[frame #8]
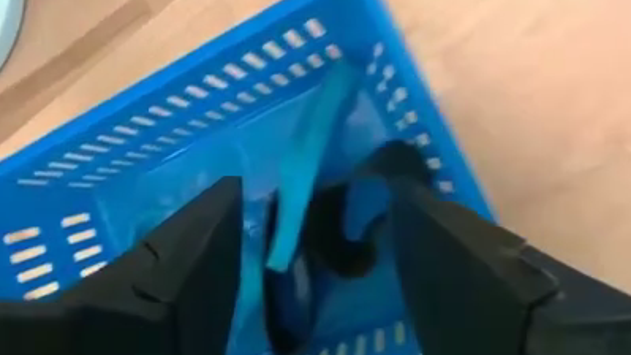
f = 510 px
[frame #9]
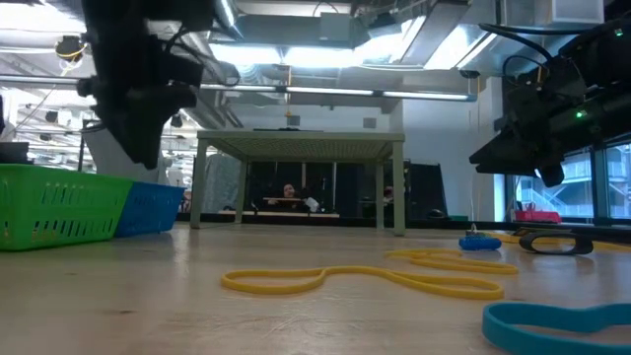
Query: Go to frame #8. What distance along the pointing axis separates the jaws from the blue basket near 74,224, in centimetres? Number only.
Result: 7.9
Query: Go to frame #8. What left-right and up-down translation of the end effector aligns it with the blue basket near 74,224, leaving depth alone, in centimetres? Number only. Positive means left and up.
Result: +8.7, -5.6
